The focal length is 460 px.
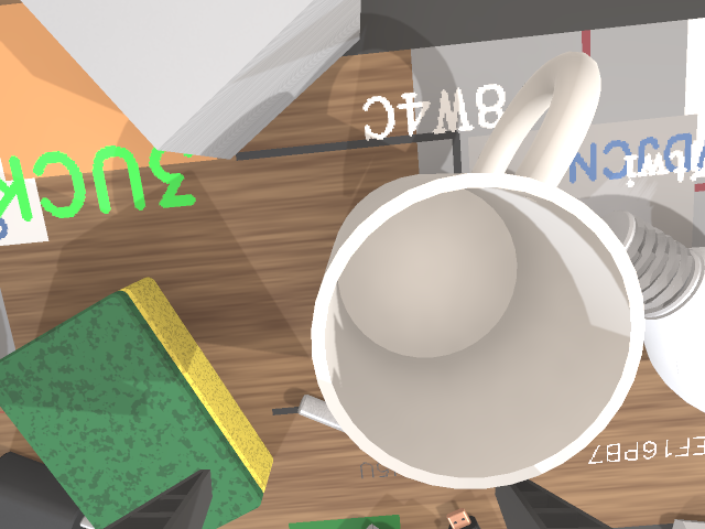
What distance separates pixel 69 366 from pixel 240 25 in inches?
4.90

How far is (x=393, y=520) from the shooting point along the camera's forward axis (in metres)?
0.197

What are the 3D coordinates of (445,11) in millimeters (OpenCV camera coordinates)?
(32, -88, 158)

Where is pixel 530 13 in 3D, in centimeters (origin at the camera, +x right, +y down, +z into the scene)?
(6.2, -8.7, 15.8)

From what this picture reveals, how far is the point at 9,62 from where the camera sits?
162mm

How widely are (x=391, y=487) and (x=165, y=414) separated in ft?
0.323

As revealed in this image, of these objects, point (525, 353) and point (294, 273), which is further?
point (294, 273)

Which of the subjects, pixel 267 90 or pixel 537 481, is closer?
pixel 267 90

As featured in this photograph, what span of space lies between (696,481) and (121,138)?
268 mm

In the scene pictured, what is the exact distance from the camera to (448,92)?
6.42 inches

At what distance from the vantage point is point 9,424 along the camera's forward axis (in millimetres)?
189

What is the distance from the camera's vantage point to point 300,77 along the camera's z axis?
0.475 ft

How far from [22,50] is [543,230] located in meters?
0.186

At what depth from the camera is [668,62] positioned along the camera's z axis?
0.161 m

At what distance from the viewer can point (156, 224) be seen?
0.173m

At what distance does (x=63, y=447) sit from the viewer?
0.160 metres

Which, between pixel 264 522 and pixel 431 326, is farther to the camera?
pixel 264 522
